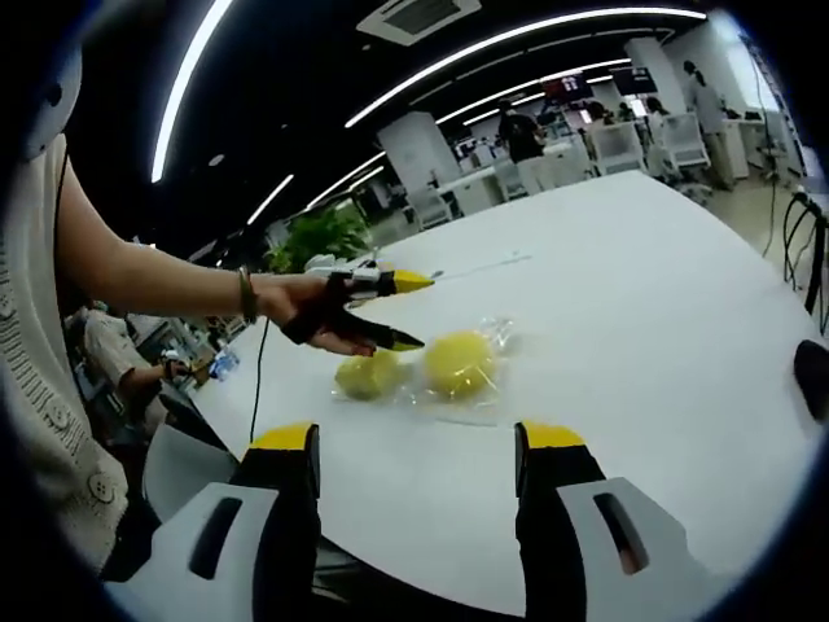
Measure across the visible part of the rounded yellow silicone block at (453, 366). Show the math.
Real size ≈ 8.1 cm
Edges: (427, 373), (492, 357)
Size in pixels = √((492 − 427)² + (373 − 357)²) = 67 px
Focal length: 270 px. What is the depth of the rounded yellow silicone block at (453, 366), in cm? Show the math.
Distance from the camera = focal length × real size ÷ size in pixels = 270 × 8.1 ÷ 67 = 32.6 cm
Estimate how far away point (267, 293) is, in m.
0.297
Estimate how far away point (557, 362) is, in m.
0.279
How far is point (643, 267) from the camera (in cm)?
31.3
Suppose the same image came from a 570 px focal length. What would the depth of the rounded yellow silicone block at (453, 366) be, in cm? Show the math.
Distance from the camera = focal length × real size ÷ size in pixels = 570 × 8.1 ÷ 67 = 68.9 cm
